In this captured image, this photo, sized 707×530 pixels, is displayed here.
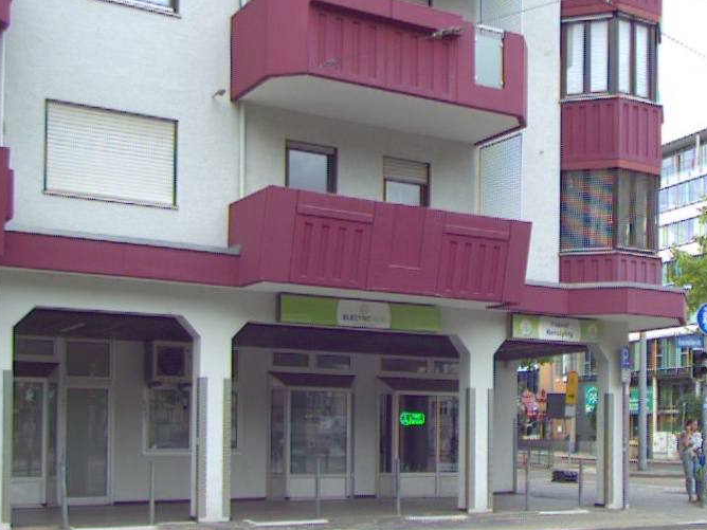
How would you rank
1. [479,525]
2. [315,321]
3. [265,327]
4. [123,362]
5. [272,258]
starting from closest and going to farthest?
[479,525]
[272,258]
[315,321]
[123,362]
[265,327]

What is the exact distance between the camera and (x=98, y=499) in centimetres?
1642

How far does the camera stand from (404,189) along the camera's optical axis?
1825 cm

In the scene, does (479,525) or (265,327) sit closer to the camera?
(479,525)

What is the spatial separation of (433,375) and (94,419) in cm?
727

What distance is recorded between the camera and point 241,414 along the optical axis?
20.1 metres

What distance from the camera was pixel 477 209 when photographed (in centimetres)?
1662

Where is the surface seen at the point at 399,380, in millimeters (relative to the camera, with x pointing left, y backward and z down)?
(-954, -21674, 2325)

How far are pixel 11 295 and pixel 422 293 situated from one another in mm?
6648

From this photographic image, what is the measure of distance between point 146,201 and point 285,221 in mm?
2104

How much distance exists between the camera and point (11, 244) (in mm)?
13802

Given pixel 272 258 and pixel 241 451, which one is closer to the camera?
pixel 272 258

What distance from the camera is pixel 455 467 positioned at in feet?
58.6

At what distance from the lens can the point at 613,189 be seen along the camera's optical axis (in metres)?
19.6

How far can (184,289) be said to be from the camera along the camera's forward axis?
50.9 ft

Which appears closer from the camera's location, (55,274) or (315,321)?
(55,274)

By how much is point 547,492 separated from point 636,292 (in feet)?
12.7

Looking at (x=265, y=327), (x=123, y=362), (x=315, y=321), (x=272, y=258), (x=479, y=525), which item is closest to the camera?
(x=479, y=525)

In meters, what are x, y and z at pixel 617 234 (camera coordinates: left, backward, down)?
(-4.77, -19.10, -0.51)

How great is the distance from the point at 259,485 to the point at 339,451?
69.7 inches

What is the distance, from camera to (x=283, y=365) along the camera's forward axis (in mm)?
20429

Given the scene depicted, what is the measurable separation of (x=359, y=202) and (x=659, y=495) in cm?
842

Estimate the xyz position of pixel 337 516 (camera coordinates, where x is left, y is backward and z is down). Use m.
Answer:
(0.24, -14.80, 3.50)
